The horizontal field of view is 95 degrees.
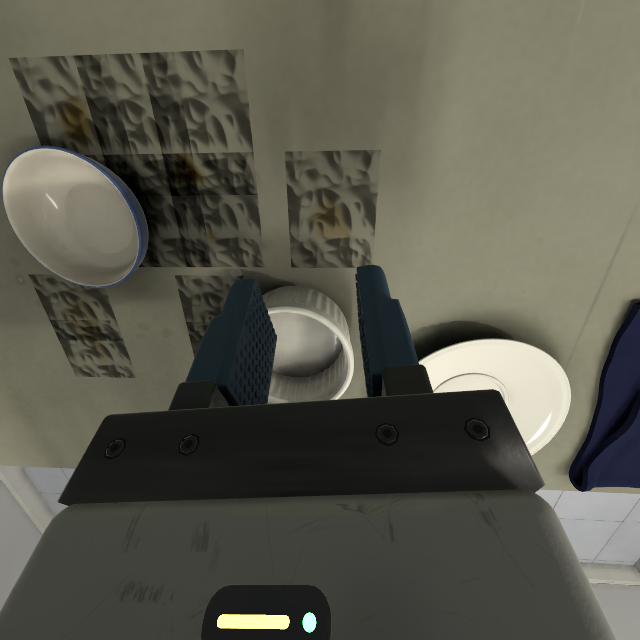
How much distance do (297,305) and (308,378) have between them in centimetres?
8.8

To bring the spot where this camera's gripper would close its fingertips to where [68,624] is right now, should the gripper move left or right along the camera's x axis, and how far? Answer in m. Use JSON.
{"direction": "left", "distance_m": 0.036}

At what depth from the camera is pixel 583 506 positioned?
1596 mm

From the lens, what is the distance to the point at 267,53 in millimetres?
163

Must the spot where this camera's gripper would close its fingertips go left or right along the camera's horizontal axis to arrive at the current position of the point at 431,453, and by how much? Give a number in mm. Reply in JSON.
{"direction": "right", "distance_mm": 25}

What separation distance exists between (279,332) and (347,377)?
6.7cm

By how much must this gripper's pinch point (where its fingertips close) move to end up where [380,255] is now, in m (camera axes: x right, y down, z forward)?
(0.047, -0.040, 0.078)

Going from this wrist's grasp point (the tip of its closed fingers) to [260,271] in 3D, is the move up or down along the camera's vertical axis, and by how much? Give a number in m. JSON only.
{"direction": "up", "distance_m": 0.030}

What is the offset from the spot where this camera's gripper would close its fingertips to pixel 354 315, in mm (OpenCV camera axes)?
(31, 3, 101)

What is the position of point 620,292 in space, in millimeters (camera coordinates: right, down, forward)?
(219, -20, 212)

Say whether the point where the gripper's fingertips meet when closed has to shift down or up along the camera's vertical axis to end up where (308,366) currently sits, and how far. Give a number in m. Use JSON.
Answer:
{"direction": "down", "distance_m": 0.046}

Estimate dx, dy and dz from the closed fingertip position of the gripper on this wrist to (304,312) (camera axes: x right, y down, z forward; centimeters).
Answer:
(-0.6, 0.2, 5.0)

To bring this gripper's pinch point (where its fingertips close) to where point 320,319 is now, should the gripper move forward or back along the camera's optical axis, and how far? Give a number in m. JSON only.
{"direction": "forward", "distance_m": 0.051}

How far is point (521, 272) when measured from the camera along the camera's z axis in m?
0.209

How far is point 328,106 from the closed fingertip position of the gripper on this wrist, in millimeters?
128

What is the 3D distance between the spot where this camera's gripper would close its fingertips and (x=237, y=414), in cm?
7.1

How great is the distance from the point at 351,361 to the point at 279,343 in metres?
0.070

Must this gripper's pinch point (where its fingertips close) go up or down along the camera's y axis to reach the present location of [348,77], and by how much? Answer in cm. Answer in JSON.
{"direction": "up", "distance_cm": 13.2}

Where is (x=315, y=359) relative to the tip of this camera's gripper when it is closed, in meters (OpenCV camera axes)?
(0.000, 0.039, 0.112)

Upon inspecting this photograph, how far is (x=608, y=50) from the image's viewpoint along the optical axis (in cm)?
15.5
